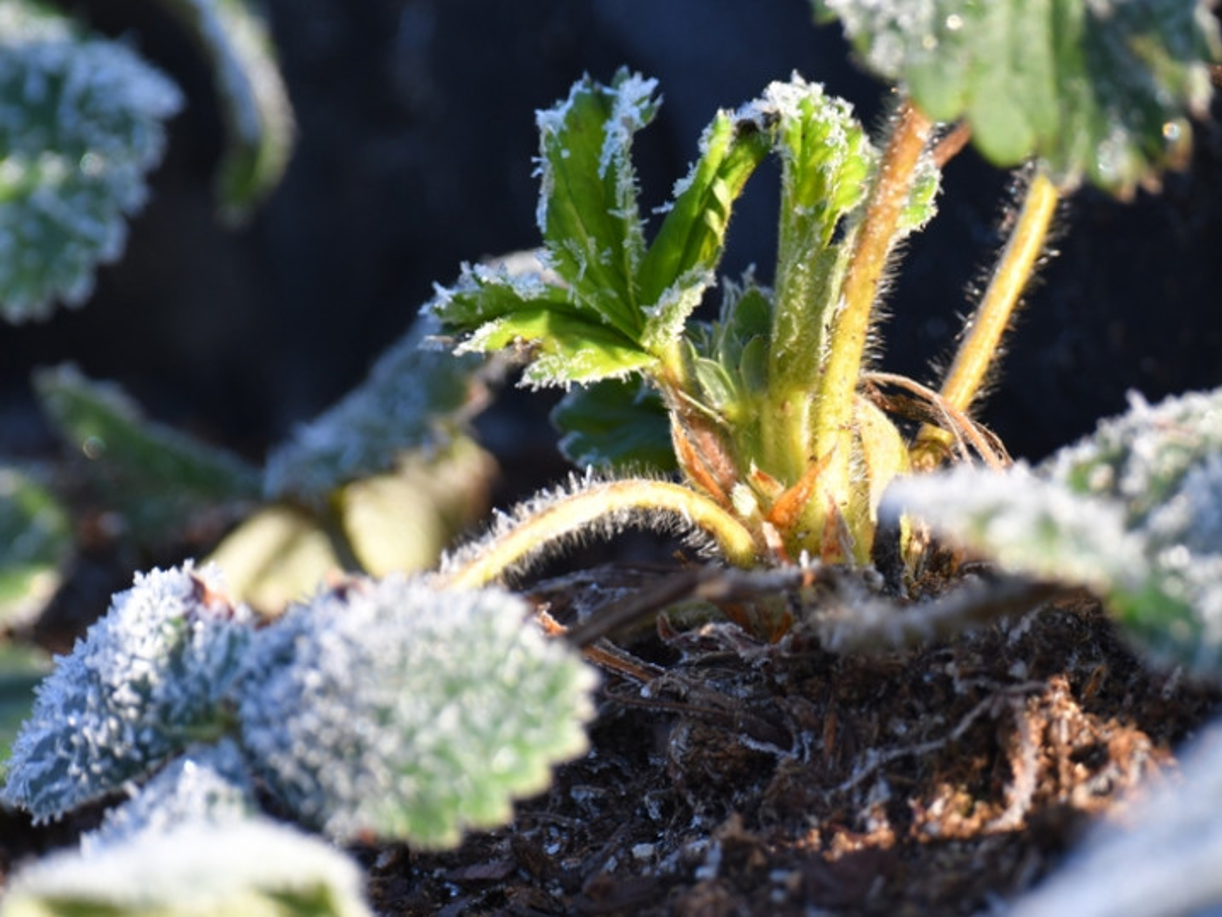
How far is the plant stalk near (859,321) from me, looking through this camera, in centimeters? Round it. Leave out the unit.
21
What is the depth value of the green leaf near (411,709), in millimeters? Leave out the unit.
169
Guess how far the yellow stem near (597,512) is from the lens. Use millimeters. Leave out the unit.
205
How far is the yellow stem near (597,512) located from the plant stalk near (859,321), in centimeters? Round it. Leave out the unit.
3
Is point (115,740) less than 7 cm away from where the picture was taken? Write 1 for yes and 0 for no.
0
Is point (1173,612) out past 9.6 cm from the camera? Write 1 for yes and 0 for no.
1
